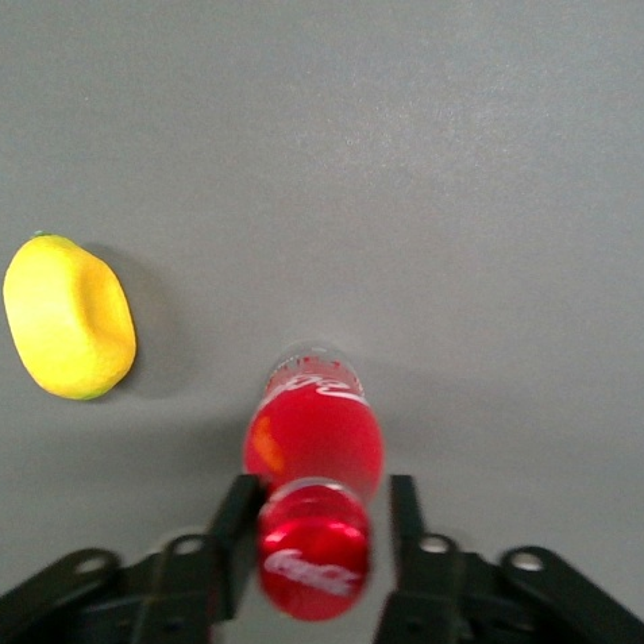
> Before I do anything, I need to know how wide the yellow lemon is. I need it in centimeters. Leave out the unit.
5.3
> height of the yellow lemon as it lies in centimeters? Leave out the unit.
5.3
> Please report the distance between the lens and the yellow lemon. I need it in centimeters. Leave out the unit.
23.6
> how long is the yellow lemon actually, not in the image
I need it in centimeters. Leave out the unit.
8.1
